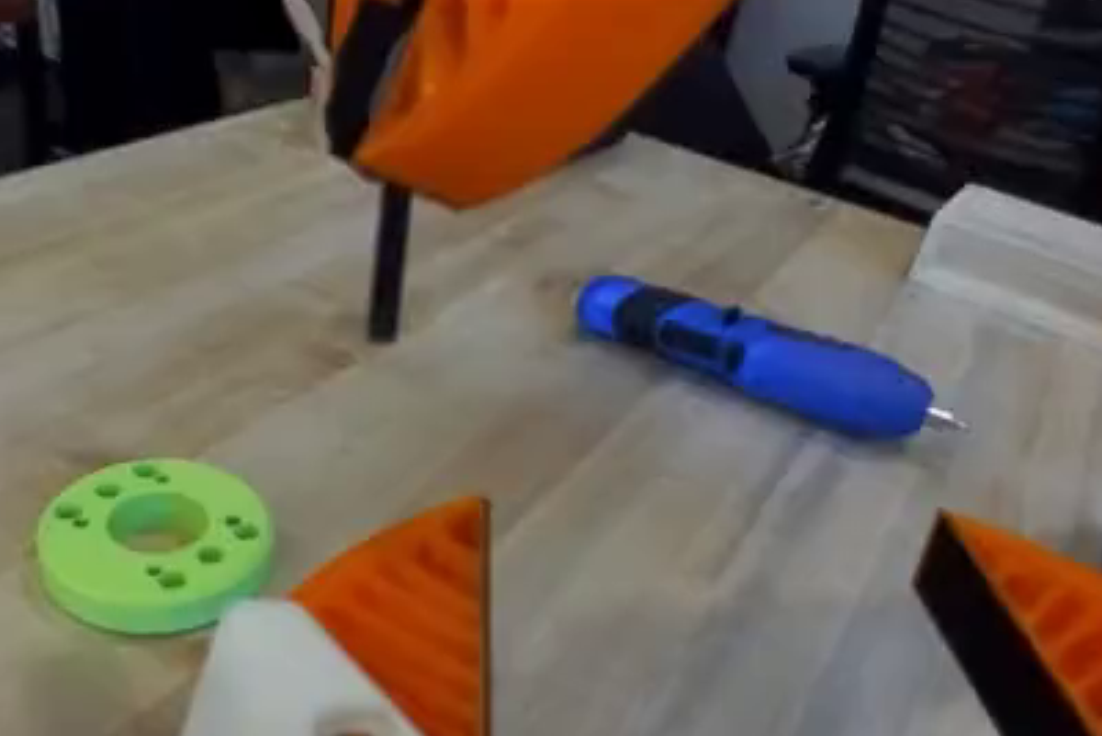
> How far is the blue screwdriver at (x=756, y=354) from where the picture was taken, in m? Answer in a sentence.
The depth of the blue screwdriver at (x=756, y=354) is 0.556 m.
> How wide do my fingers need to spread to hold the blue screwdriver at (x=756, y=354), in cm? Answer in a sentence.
The real width of the blue screwdriver at (x=756, y=354) is roughly 4.6 cm.
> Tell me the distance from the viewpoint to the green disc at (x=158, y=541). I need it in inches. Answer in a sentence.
The estimated depth of the green disc at (x=158, y=541) from the camera is 15.8 in.
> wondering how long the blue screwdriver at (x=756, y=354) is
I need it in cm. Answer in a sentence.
Taking its longest dimension, the blue screwdriver at (x=756, y=354) measures about 22.1 cm.
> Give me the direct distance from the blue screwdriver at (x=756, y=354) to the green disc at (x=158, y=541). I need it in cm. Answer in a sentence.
The Euclidean distance from the blue screwdriver at (x=756, y=354) to the green disc at (x=158, y=541) measures 33.7 cm.
